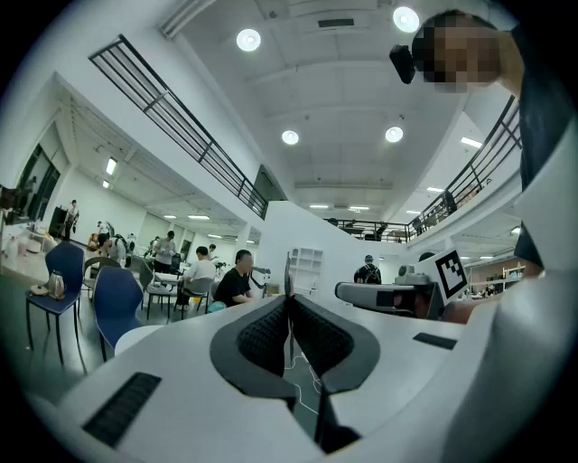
### Tell me the distance between the camera and point (223,201).
a) 0.69 m
b) 3.26 m
c) 1.50 m
b)

### Tell me the distance between the camera and point (219,135).
a) 1.73 m
b) 3.05 m
c) 0.98 m
b)

### Tell me the distance between the camera and point (396,137).
a) 5.89 m
b) 2.98 m
b)

### Tell me the distance between the camera and point (252,111).
a) 1.85 m
b) 7.34 m
c) 3.69 m
d) 0.93 m
c)

### Tell me the distance between the camera and point (355,114).
a) 3.56 m
b) 2.19 m
a)

### Tell me the distance between the camera and point (267,195).
a) 3.48 m
b) 11.47 m
c) 5.18 m
d) 7.70 m
d)

